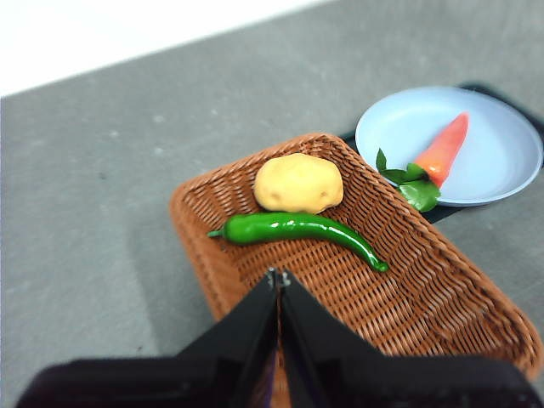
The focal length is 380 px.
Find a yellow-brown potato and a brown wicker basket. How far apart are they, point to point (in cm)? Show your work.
Yellow-brown potato: pixel (293, 183), depth ≈ 36.5 cm
Brown wicker basket: pixel (435, 305), depth ≈ 32.2 cm
Offset in the image plane ≈ 15.6 cm
Depth offset = 36.5 − 32.2 = 4.3 cm
Straight-line distance = √(offset in the image plane² + depth offset²) = √(15.6² + 4.3²) = 16.2 cm
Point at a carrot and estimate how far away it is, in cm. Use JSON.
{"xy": [435, 161], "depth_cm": 41.7}
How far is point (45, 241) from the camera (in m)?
0.433
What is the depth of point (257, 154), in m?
0.403
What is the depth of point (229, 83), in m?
0.607
